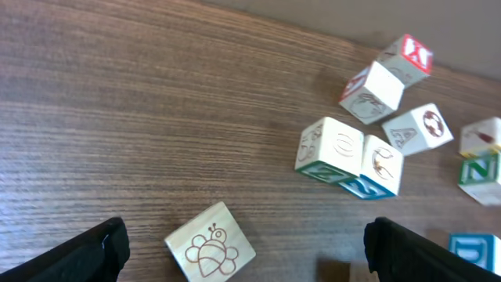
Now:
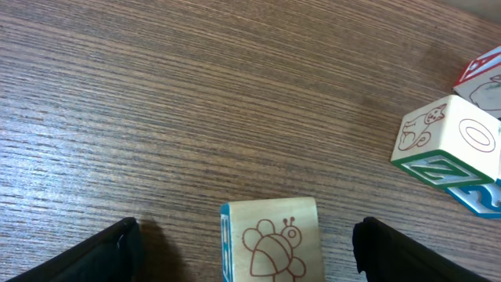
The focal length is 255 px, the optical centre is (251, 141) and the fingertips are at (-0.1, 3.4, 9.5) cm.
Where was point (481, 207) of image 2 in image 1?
[362, 193]
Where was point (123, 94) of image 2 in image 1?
[58, 150]
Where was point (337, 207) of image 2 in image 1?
[255, 214]
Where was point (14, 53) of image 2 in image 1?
out of view
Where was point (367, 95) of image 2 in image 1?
[272, 119]
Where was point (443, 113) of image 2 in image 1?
[320, 132]
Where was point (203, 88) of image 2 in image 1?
[132, 135]
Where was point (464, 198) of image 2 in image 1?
[350, 188]
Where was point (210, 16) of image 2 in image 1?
[131, 69]
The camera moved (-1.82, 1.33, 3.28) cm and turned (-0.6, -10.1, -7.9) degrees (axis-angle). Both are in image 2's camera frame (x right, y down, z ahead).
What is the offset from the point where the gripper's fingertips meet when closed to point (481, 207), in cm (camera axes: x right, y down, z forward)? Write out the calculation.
In image 1: (362, 193)
Lens distortion: small
With the camera's turn undone = (362, 193) rotated by (0.6, 10.1, 7.9) degrees = (411, 215)
Disparity in x = 411 - 481 = -70 px
Pixels from centre = 411 - 251 = 160 px
Depth = (focal length * move right - pixels from centre * move ahead) / disparity = (255 * (-1.82) - 160 * 3.28) / (-70) = (-464.1 - 524.8) / (-70) = -988.9 / (-70) = 14.1 cm
Right of the camera ≈ 12.9 cm
Down from the camera ≈ 3.7 cm
Offset = (right, down, depth) - fingertips = (12.9, 3.7, 14.1) - (-0.1, 3.4, 9.5) = (13.0, 0.3, 4.6) cm
Between the fingers? no
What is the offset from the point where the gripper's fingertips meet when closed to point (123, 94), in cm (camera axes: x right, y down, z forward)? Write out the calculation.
In image 1: (58, 150)
Lens distortion: small
With the camera's turn undone = (58, 150) rotated by (0.6, 10.1, 7.9) degrees = (122, 126)
Disparity in y = 126 - 94 = 32 px
Pixels from centre = 126 - 141 = -15 px
Depth = (focal length * move down - pixels from centre * move ahead) / disparity = (255 * 1.33 - (-15) * 3.28) / 32 = (339.15 - (-49.2)) / 32 = 388.35 / 32 = 12.1 cm
Right of the camera = (x - centre x) * depth / focal length = (123 - 251) * 12.1 / 255 = -6.1 cm
Down from the camera = (y - centre y) * depth / focal length = (94 - 141) * 12.1 / 255 = -2.2 cm
Offset = (right, down, depth) - fingertips = (-6.1, -2.2, 12.1) - (-0.1, 3.4, 9.5) = (-6.0, -5.6, 2.6) cm
Between the fingers? no
